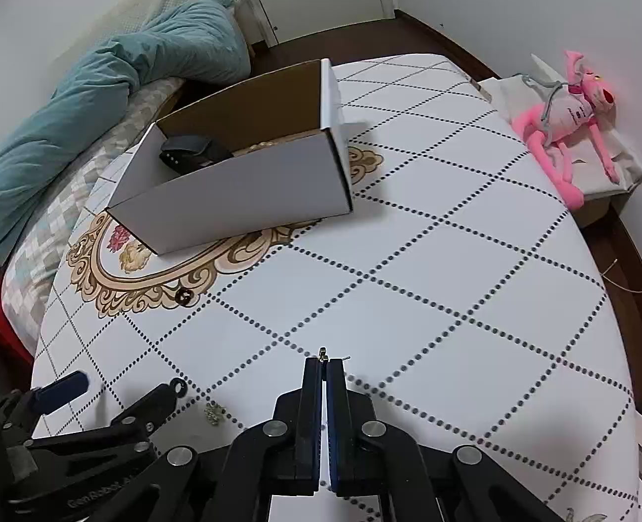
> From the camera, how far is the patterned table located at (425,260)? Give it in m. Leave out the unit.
0.177
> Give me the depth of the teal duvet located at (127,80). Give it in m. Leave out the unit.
0.520
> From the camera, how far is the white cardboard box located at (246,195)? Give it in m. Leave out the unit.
0.192
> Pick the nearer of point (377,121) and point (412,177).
point (412,177)
